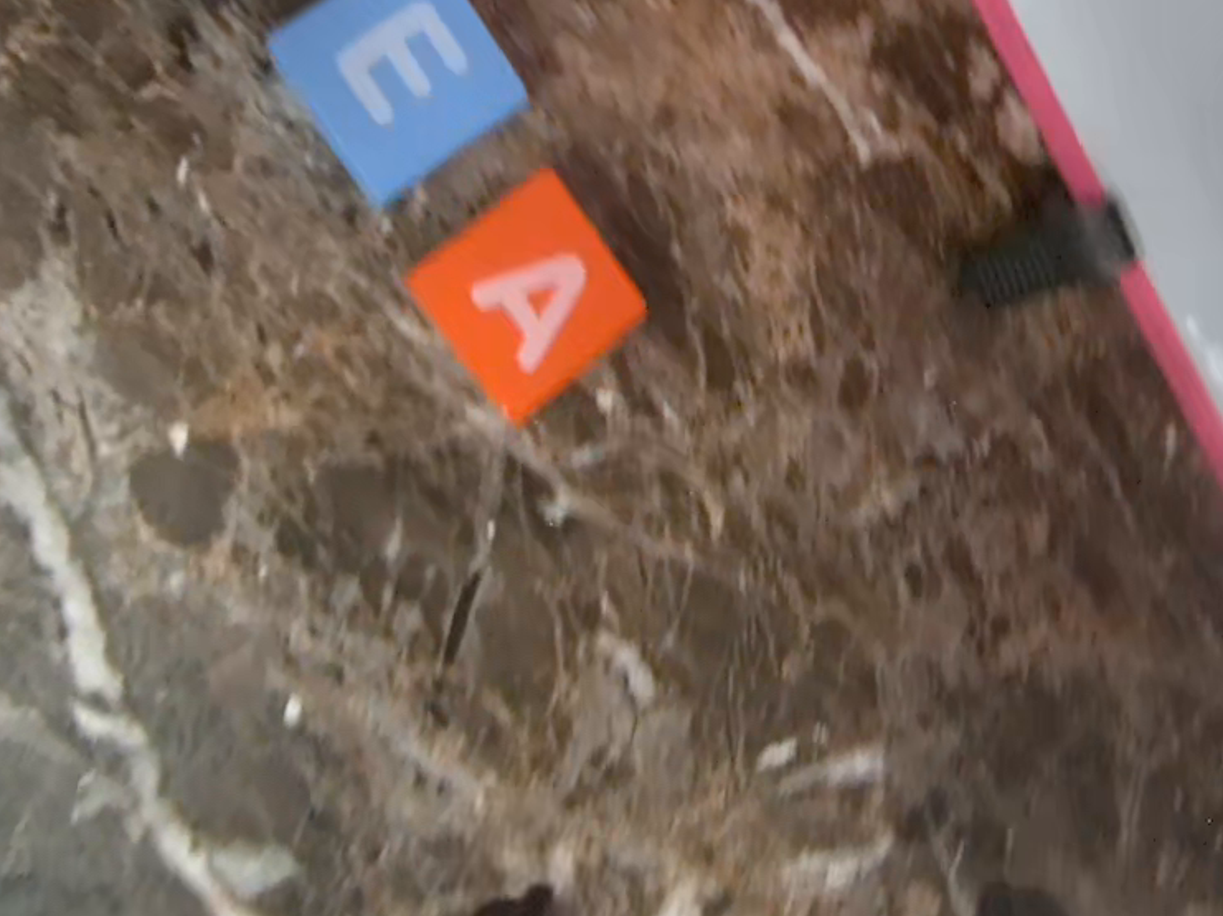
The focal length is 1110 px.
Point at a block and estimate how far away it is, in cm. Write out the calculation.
Pixel: (527, 296)
Endpoints: (474, 223), (587, 367)
Size in the image = sqrt((587 - 474)^2 + (367 - 223)^2) = 183 px
Physical size ≈ 3.0 cm
Depth = focal length * physical size / size in the image = 1110 * 3.0 / 183 = 18.2 cm
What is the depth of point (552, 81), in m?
0.205
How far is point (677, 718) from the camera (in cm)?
21.3
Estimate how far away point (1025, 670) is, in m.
0.241
